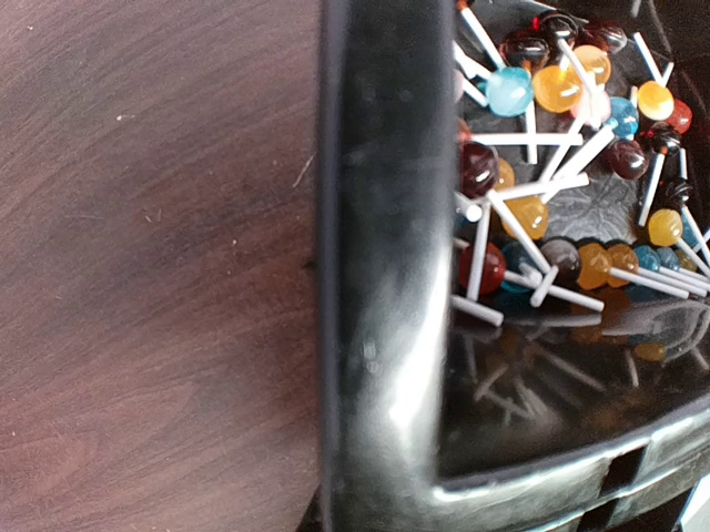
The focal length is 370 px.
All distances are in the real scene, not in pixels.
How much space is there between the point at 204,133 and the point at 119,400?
0.142m

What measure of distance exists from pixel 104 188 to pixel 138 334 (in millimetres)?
74

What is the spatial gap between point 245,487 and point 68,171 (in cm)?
19.1

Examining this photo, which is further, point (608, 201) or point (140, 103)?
point (608, 201)

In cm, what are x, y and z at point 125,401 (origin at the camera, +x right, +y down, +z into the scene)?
(-12.4, 6.5, 15.9)

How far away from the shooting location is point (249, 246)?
0.539 feet

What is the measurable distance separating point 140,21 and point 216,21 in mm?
46

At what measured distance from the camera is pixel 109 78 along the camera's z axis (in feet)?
0.472

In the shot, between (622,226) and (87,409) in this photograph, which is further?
(622,226)

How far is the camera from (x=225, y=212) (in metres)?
0.161

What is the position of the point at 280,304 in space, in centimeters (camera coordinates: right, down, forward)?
(-3.9, 1.2, 16.9)

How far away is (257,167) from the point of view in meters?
0.162

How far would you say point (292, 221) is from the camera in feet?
0.546

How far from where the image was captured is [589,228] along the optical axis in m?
0.176

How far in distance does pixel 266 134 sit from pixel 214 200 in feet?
0.127

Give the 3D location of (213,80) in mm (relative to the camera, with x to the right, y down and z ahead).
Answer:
(-73, -96, 154)

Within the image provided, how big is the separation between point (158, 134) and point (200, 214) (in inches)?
1.84

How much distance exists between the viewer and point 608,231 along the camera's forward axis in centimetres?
17.8

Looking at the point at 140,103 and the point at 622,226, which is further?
the point at 622,226

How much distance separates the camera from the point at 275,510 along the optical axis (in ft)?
0.579

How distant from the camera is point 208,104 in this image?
0.155 m
